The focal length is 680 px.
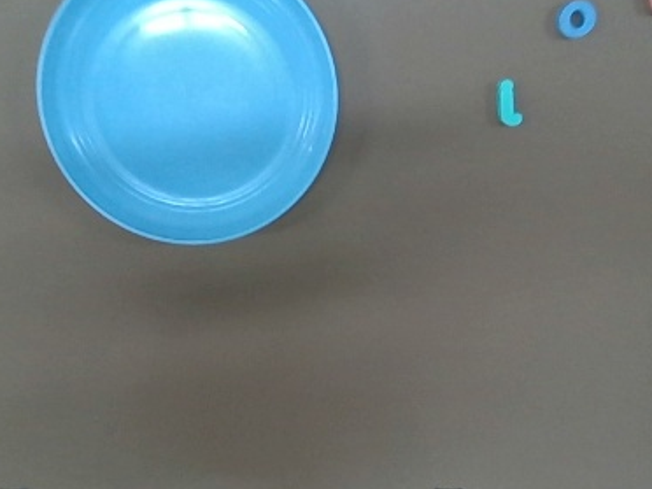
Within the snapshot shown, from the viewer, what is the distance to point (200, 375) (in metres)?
0.531

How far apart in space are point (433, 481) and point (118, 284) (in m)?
0.312

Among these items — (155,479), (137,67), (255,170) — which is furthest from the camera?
(155,479)

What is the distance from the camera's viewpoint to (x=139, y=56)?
1.472ft

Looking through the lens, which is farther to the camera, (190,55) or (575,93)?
(575,93)

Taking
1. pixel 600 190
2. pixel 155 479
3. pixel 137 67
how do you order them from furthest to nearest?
pixel 155 479, pixel 600 190, pixel 137 67

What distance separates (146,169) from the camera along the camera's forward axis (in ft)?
1.549

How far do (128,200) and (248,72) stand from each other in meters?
0.122

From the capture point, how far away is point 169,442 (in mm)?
547

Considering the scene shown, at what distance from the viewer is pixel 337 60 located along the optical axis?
1.536ft

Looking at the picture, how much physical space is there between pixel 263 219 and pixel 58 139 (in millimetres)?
150

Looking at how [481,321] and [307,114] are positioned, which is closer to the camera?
[307,114]

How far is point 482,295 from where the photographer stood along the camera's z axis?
1.756 ft

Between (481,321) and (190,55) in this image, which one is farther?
(481,321)

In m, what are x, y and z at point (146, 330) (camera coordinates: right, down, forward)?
(-0.139, 0.066, 0.515)

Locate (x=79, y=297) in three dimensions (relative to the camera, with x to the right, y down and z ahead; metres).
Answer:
(-0.187, 0.040, 0.501)

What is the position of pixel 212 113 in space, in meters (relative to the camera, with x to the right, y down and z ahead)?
(-0.079, -0.091, 0.466)

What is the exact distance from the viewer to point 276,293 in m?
0.517

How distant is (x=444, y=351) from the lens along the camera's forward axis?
1.794 ft

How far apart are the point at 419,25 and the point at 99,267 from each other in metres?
0.287

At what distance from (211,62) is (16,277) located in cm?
21.6

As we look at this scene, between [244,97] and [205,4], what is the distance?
0.214 ft

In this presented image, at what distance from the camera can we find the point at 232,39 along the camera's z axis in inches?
17.78
